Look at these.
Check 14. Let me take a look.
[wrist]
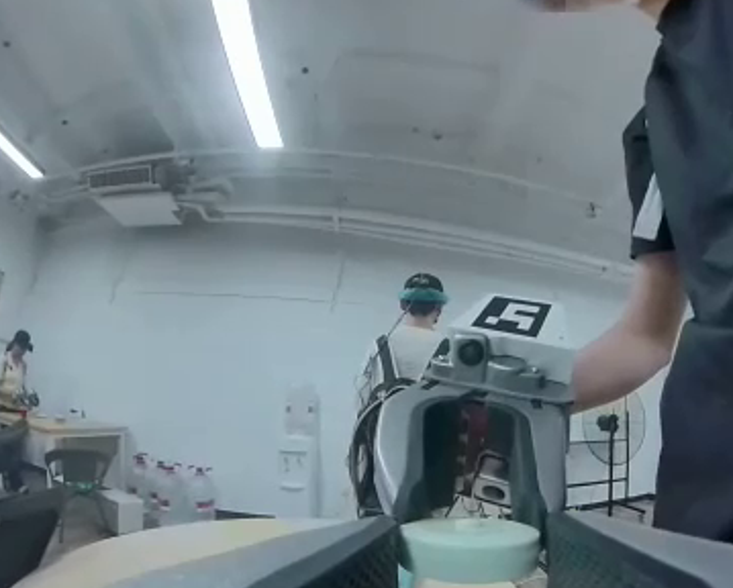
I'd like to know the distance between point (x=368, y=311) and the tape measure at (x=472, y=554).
~3.02 m
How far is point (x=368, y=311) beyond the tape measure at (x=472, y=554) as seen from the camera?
Roughly 3.02 m farther from the camera.
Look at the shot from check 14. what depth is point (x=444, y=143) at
3.04 m or so.
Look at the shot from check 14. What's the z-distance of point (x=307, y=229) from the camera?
Close to 3.48 m.
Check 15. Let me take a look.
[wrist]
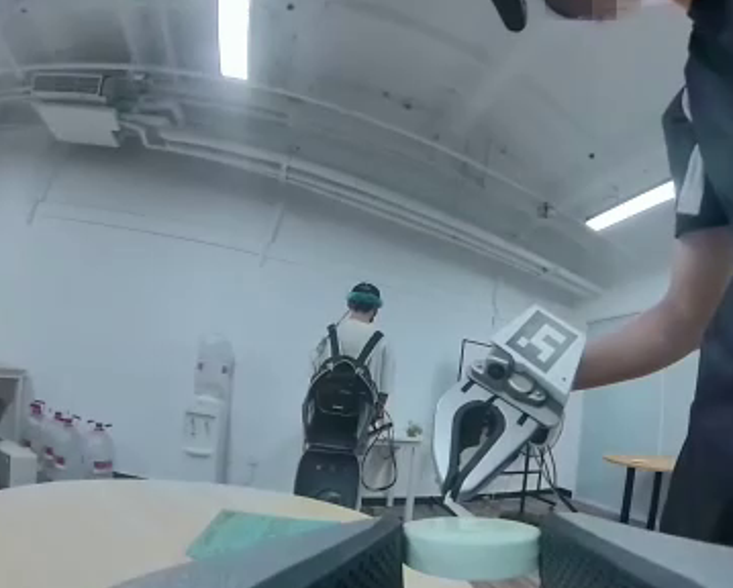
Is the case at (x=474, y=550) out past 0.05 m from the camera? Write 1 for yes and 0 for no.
1
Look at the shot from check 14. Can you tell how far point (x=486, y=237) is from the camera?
2.83 m from the camera.
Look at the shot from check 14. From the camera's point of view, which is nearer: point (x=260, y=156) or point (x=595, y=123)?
Going with point (x=595, y=123).
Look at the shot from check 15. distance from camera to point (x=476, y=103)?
About 2.62 m from the camera.
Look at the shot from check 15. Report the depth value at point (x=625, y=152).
I'd say 2.37 m.
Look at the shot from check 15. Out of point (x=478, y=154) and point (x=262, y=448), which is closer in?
point (x=262, y=448)
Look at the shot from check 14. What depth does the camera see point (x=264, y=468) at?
Close to 2.55 m.
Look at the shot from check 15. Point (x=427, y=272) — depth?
Its depth is about 3.33 m.
